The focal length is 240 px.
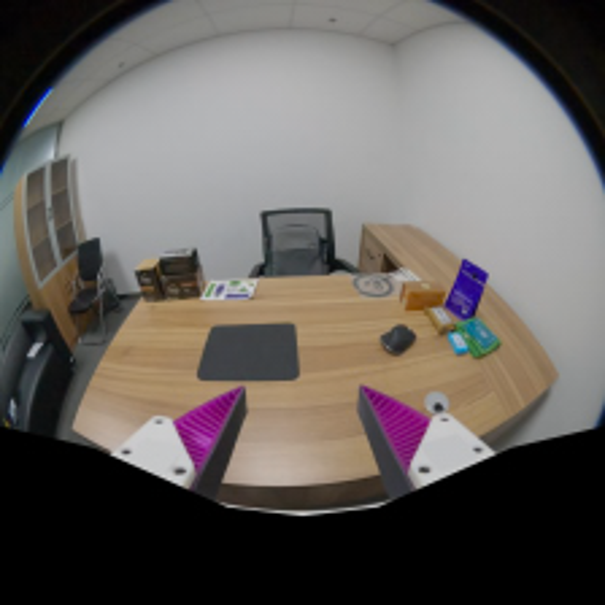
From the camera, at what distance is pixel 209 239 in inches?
74.68

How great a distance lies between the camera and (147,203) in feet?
5.321

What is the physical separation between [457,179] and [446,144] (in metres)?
0.262

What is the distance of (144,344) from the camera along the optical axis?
1.986 ft

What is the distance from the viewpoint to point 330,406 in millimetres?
474

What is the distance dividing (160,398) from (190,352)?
6.59 inches

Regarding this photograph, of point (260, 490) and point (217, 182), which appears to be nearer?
point (260, 490)

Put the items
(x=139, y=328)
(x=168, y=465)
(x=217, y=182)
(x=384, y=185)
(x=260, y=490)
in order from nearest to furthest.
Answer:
(x=168, y=465) < (x=260, y=490) < (x=139, y=328) < (x=217, y=182) < (x=384, y=185)

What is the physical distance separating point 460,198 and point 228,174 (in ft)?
5.452

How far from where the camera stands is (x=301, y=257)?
1263 millimetres

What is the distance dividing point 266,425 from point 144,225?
6.942 feet

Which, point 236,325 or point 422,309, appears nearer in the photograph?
point 236,325

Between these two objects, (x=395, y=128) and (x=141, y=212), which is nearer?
(x=395, y=128)

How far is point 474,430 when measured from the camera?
368mm

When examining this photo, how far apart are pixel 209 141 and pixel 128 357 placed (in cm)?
167.7

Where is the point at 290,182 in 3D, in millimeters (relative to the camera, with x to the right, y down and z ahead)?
(-99, -940, 1700)

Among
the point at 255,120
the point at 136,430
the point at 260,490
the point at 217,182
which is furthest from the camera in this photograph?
the point at 217,182

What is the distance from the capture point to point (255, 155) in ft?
5.064

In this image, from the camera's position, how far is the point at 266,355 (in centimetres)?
59.8

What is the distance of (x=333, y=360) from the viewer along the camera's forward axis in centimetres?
58.5

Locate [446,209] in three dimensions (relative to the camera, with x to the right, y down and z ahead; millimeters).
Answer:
(915, -586, 1213)

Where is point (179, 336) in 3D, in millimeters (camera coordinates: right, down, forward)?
(-375, 106, 646)

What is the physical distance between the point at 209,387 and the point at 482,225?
4.531ft
